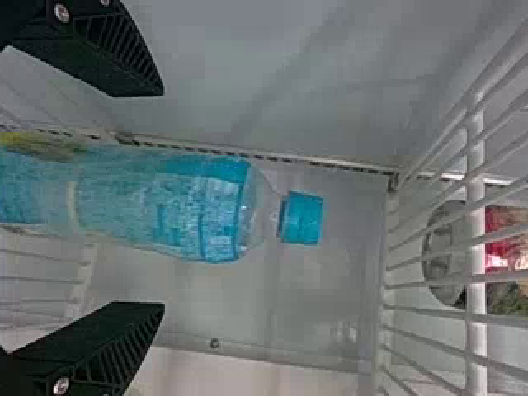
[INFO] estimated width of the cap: 2.5 cm
